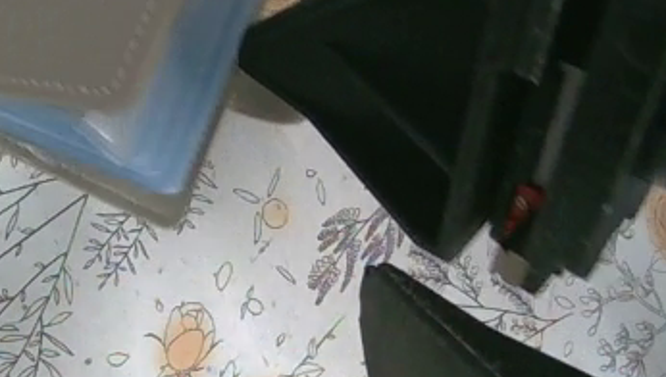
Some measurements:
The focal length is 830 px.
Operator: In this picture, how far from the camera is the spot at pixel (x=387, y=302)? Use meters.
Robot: About 0.135 m from the camera.
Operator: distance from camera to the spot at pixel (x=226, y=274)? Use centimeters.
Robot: 23.7 cm, roughly.
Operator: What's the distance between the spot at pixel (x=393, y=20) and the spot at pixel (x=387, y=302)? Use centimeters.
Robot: Best guess: 6.4 cm.
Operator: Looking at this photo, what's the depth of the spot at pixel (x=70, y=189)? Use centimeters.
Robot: Its depth is about 20.8 cm.
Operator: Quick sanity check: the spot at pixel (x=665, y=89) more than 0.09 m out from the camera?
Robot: Yes
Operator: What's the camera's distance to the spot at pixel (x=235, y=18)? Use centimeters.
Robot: Maybe 20.7 cm.
